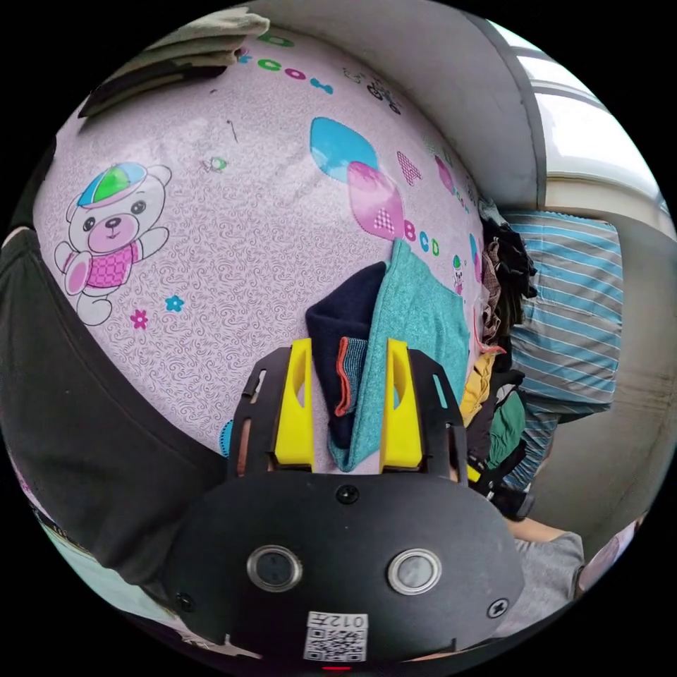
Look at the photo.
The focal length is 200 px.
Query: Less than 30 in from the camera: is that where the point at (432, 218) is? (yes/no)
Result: Yes.
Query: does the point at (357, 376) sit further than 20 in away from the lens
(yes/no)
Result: No.
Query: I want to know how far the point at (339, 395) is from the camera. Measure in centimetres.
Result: 23.9 cm.
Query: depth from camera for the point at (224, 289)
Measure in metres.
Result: 0.168 m.
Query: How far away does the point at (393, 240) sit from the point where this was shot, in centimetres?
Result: 31.9 cm.
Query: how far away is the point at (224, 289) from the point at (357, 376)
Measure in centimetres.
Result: 18.5 cm.
